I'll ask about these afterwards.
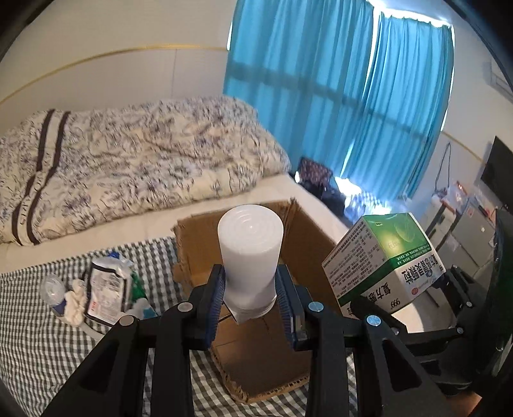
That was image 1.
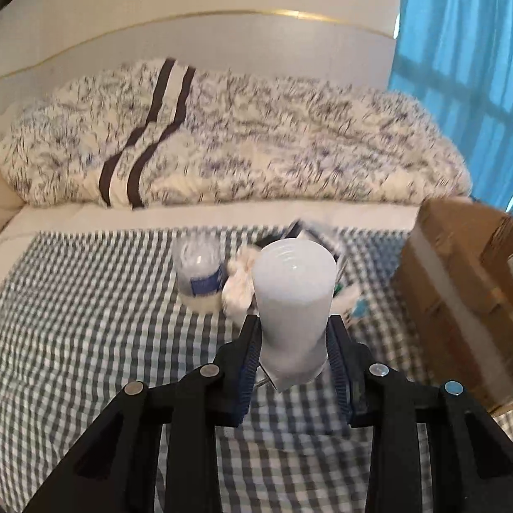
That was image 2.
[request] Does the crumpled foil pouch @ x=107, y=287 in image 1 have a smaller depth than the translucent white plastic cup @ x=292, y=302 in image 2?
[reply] No
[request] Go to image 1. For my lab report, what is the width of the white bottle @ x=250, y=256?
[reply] 1.1 inches
